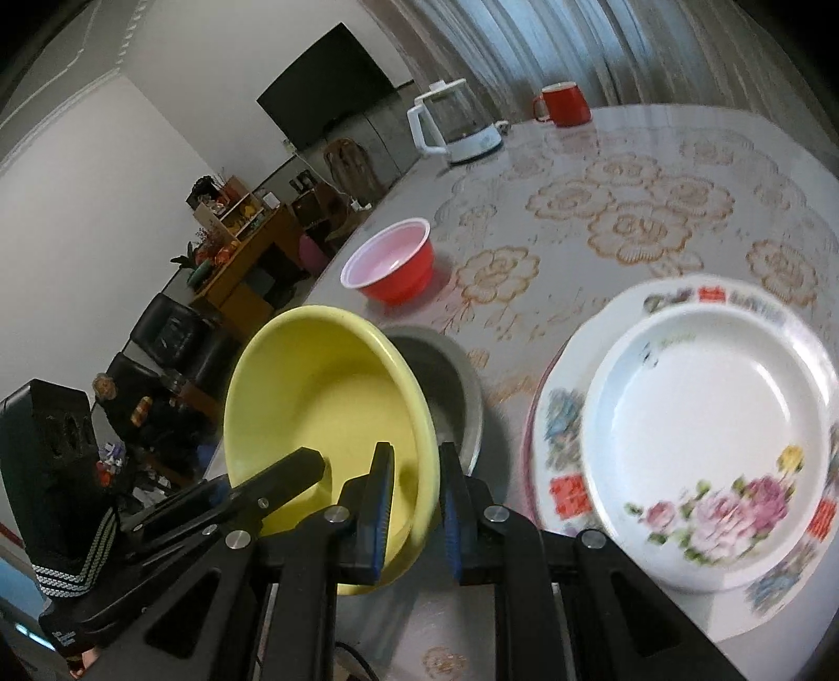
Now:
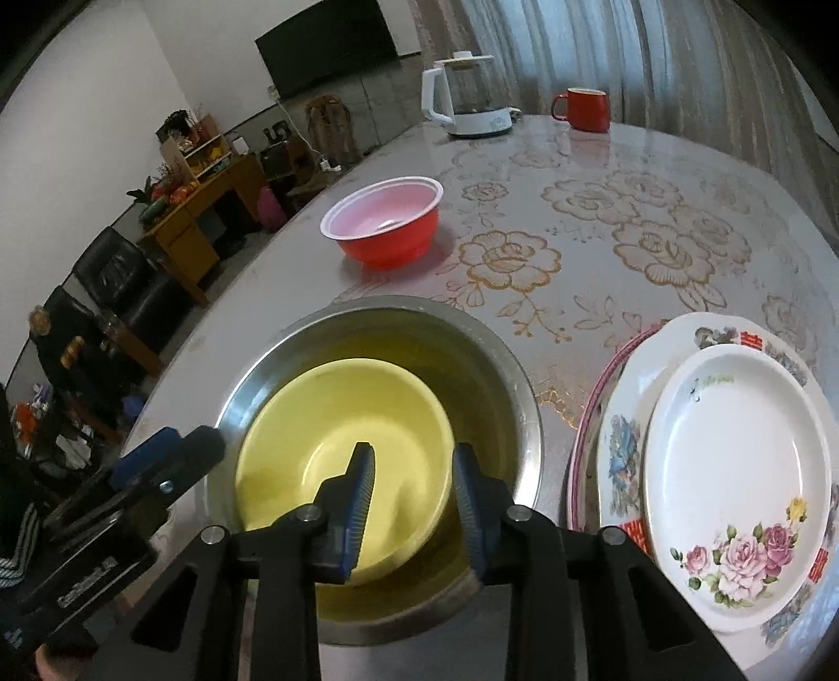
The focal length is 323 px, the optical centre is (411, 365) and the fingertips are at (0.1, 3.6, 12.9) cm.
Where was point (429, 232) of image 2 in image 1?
[427, 266]
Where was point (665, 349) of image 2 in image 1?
[610, 323]
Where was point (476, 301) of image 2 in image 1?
[468, 317]
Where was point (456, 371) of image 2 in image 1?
[445, 381]
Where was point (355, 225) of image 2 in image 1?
[368, 272]
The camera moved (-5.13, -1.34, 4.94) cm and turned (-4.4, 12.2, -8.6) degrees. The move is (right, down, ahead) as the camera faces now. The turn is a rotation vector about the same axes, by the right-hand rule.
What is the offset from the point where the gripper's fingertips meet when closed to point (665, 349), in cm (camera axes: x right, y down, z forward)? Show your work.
In image 1: (610, 323)
Lens distortion: too large to triangulate
Depth ≈ 12.9 cm
Right of the camera ≈ 13.1 cm
Down from the camera ≈ -0.9 cm
Offset = (right, down, depth) - fingertips = (13.1, -0.9, 12.9) - (0.1, 3.6, 12.9) = (13.0, -4.5, 0.0) cm
Is that point where the fingertips would close? no
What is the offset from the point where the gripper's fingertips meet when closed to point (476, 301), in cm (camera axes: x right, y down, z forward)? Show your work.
In image 1: (468, 317)
Lens distortion: small
With the camera's turn undone = (468, 317) rotated by (4.4, -12.2, 8.6) degrees = (408, 296)
Parallax in x = 408 - 476 = -68 px
Pixels from centre = 408 - 411 = -3 px
Depth = (focal length * move right - pixels from centre * move ahead) / parallax = (323 * (-5.13) - (-3) * 4.94) / (-68) = (-1656.99 - (-14.82)) / (-68) = -1642.17 / (-68) = 24.1 cm
Right of the camera ≈ 5.0 cm
Down from the camera ≈ -5.0 cm
Offset = (right, down, depth) - fingertips = (5.0, -5.0, 24.1) - (0.1, 3.6, 12.9) = (4.9, -8.6, 11.2) cm
Is that point where the fingertips would close? no
